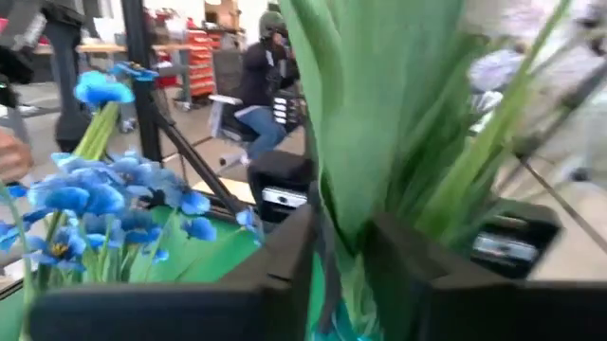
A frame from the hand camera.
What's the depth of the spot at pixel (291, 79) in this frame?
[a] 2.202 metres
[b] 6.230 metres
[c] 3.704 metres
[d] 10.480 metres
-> [a]
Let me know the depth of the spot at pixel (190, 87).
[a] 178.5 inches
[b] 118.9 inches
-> [a]
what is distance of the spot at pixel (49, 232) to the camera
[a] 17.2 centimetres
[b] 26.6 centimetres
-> [a]
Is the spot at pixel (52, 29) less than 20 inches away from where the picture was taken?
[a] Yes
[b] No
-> [b]
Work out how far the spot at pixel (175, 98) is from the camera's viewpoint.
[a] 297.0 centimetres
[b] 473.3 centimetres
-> [b]
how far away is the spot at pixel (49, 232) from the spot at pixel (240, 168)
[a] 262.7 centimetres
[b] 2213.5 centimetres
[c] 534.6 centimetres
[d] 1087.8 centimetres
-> [a]
